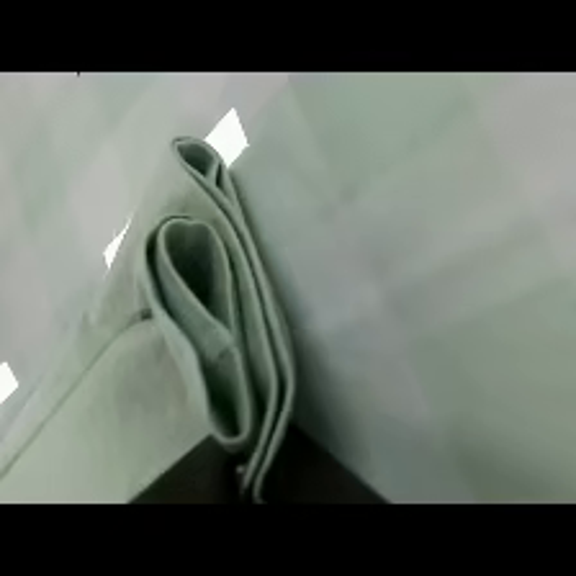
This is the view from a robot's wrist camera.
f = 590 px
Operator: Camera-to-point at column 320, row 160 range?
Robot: About 148 millimetres
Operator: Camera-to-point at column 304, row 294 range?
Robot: About 156 millimetres
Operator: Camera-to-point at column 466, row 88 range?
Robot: About 121 millimetres
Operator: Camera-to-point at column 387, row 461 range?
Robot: About 144 millimetres
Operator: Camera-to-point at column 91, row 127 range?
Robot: About 222 millimetres
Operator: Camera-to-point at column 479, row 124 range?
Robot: About 119 millimetres
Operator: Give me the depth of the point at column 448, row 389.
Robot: About 132 millimetres
